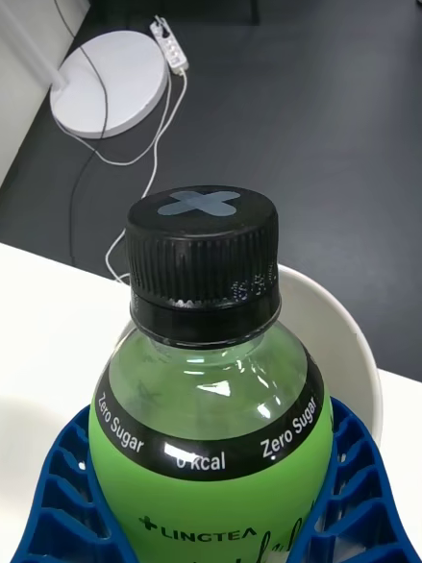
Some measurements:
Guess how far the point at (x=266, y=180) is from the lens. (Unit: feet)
4.5
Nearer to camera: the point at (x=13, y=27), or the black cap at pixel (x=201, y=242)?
black cap at pixel (x=201, y=242)
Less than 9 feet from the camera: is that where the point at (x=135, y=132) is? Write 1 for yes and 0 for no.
1
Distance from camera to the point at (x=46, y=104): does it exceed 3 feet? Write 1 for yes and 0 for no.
1
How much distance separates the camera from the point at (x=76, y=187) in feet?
5.1
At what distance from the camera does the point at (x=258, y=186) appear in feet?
4.5
